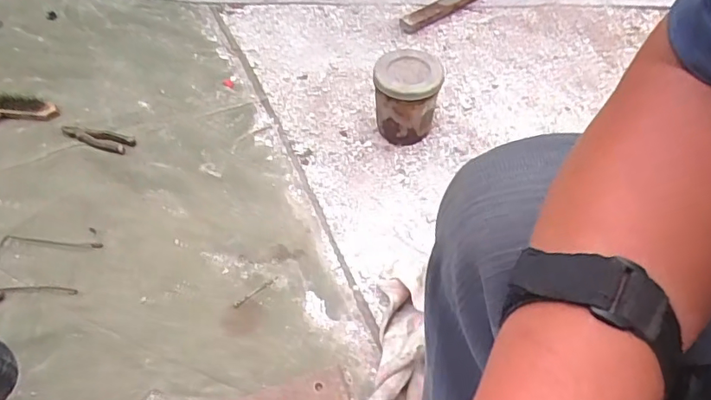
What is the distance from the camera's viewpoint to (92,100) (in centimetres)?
112.6

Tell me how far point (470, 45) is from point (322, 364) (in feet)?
2.665

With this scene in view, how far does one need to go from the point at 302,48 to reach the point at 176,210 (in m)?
0.512

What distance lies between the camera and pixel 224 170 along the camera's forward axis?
983 millimetres

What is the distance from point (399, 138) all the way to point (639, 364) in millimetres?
858

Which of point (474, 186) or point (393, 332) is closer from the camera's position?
point (474, 186)

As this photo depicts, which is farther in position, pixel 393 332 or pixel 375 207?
pixel 375 207

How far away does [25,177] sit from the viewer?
968mm

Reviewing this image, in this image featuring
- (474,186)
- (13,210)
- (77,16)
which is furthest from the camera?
(77,16)

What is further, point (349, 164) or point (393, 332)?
point (349, 164)

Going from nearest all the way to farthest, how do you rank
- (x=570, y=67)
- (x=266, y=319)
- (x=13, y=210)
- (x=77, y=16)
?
(x=266, y=319)
(x=13, y=210)
(x=570, y=67)
(x=77, y=16)

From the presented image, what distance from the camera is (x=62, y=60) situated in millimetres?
1207

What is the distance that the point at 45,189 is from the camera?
0.954 m

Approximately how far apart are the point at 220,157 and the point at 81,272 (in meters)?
0.313

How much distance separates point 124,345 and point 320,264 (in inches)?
11.97

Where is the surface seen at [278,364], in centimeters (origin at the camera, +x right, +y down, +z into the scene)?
(-10.6, 22.7, 73.1)

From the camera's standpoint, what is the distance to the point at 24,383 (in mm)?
723

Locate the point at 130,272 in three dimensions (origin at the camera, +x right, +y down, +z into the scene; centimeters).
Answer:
(-36.1, 11.6, 84.5)

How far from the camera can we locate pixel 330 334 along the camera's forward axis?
0.764 metres

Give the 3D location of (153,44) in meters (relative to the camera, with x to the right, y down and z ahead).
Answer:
(-0.477, -0.367, 1.246)

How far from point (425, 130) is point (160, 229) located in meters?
0.514

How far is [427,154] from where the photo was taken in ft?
3.285

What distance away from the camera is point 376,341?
2.451ft
